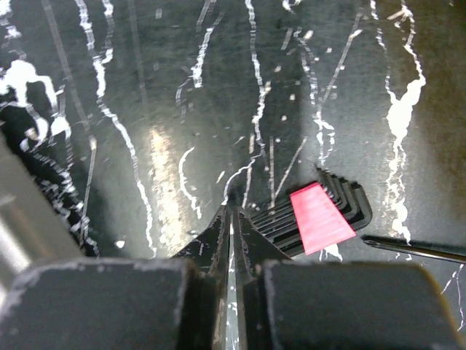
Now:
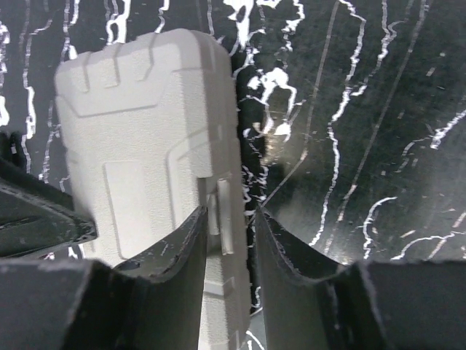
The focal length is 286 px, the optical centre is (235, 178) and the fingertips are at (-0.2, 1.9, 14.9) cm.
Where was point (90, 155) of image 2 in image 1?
out of view
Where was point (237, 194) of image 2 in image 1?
[45, 214]
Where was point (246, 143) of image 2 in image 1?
[30, 156]
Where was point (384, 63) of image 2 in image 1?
[115, 18]
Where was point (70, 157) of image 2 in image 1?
out of view
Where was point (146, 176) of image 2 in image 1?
out of view
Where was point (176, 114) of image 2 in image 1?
out of view
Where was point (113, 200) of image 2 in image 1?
out of view
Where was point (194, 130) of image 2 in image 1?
out of view
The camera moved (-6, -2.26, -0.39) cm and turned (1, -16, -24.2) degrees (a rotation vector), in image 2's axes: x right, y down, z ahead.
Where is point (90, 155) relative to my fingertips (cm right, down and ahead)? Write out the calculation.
Match in image 1: out of view, so can't triangulate
Estimated depth: about 18.2 cm
Right of the camera = (x - centre x) * depth / focal length = (90 - 235) * 18.2 / 286 = -9.2 cm
Down from the camera = (y - centre y) * depth / focal length = (155 - 178) * 18.2 / 286 = -1.5 cm
From the fingertips = (right, down, depth) - fingertips = (-9.2, -1.5, 18.2) - (-0.2, 1.9, 14.9) = (-9.0, -3.4, 3.3) cm
Would closing now pinch that exact spot? no
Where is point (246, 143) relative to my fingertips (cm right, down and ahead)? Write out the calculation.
Match in image 1: (30, 156)
Lens distortion: small
Without the rotation = (30, 156) rotated by (-1, 16, 24.2) degrees = (153, 108)
Disparity in x = 153 - 246 = -93 px
Pixels from centre = 153 - 235 = -82 px
Depth = (focal length * move right - pixels from centre * move ahead) / disparity = (286 * (-6) - (-82) * (-0.39)) / (-93) = (-1716 - 31.98) / (-93) = -1747.98 / (-93) = 18.8 cm
Right of the camera = (x - centre x) * depth / focal length = (246 - 235) * 18.8 / 286 = 0.7 cm
Down from the camera = (y - centre y) * depth / focal length = (143 - 178) * 18.8 / 286 = -2.3 cm
From the fingertips = (right, down, depth) - fingertips = (0.7, -2.3, 18.8) - (-0.2, 1.9, 14.9) = (0.9, -4.2, 3.9) cm
Would closing now pinch that exact spot? no
